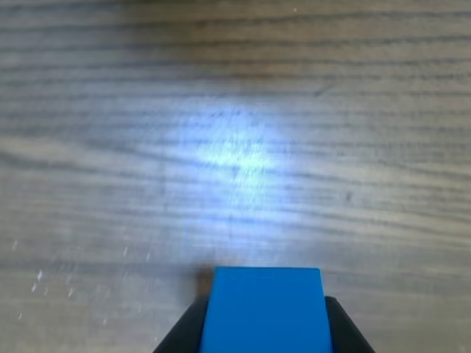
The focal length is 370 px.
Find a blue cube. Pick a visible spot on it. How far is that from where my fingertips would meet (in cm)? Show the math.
Where the fingertips would meet: at (264, 314), depth ≈ 9.9 cm
Blue cube: at (266, 347), depth ≈ 7.2 cm
Forward = object depth - fingertip depth = 7.2 - 9.9 = -2.7 cm
Right of the fingertips ≈ 0.0 cm
Down from the fingertips ≈ -0.2 cm
Distance = √(forward² + right² + down²) = √((-2.7)² + 0.0² + (-0.2)²) = 2.7 cm
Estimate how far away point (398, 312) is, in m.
0.246
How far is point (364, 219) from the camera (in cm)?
20.9
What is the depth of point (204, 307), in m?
0.083
